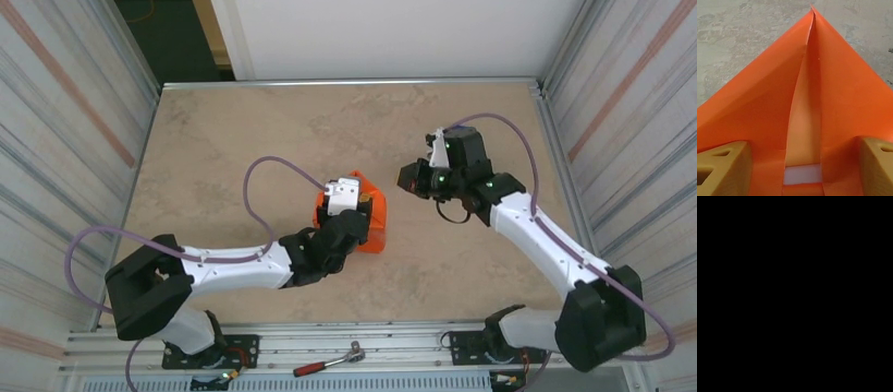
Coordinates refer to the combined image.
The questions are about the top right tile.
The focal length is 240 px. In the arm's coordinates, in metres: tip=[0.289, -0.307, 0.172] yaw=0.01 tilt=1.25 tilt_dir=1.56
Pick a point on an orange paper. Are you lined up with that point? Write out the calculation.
Orange paper: at (852, 95)
Where the gripper would land, going straight down: (802, 156)
Error right in the image ≈ 0.016 m
Error up in the image ≈ 0.012 m
Image right, in the arm's axes = (cos(yaw), sin(yaw)) = (cos(0.01), sin(0.01)) = (1.000, 0.010)
Image up, in the arm's axes = (-sin(yaw), cos(yaw)) = (-0.010, 1.000)
Move = error right × image right + error up × image up = 0.016 × (1.000, 0.010) + 0.012 × (-0.010, 1.000) = (0.016, 0.012) m
Goal = tip + move = (0.289, -0.307) + (0.016, 0.012) = (0.305, -0.295) m
Distance to move = √(0.016² + 0.012²) = 0.02000 m
Lined up (within 0.02 m)? 0.02000 ≥ 0.02, so no
